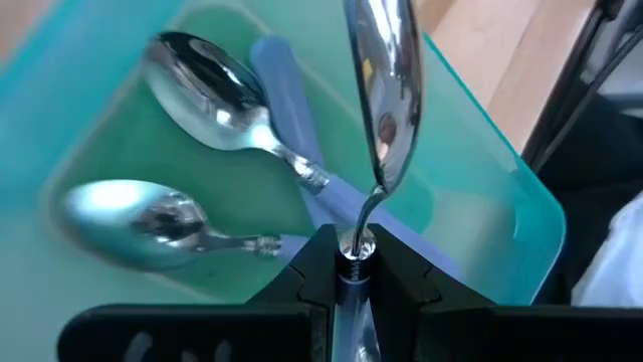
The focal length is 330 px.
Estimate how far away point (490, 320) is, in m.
0.040
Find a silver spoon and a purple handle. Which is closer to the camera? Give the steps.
Silver spoon: at (137, 220), depth ≈ 12.0 cm
Purple handle: at (340, 196), depth ≈ 14.8 cm
Comparison: 12.0 < 14.8
Closer: silver spoon
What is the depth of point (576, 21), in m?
0.221
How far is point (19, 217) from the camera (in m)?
0.114
